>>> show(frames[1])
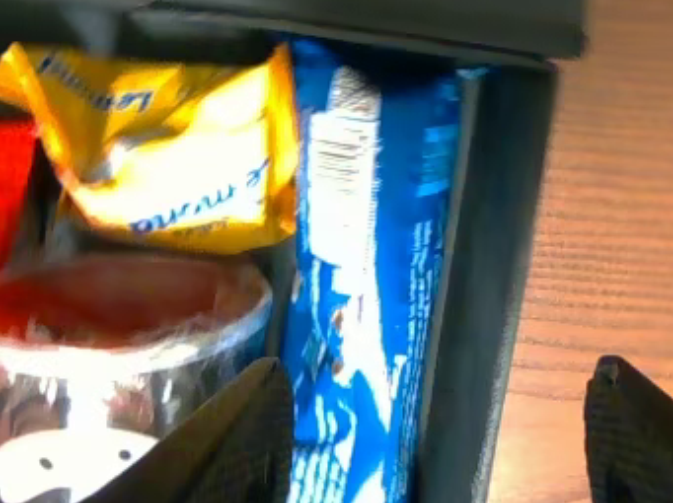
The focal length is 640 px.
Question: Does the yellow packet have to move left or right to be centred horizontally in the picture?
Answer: right

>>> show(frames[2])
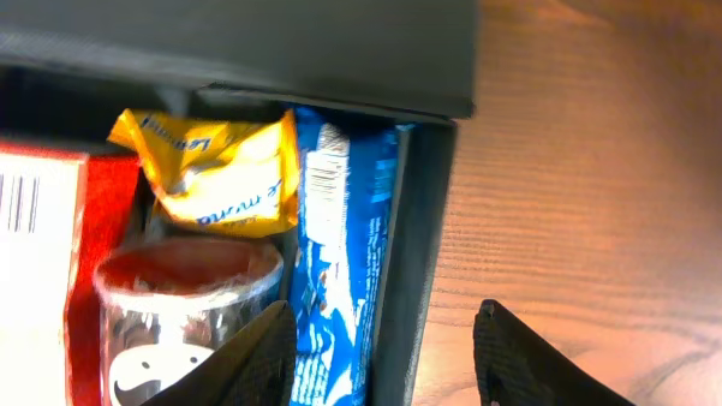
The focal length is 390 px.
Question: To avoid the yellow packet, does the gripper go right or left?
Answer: right

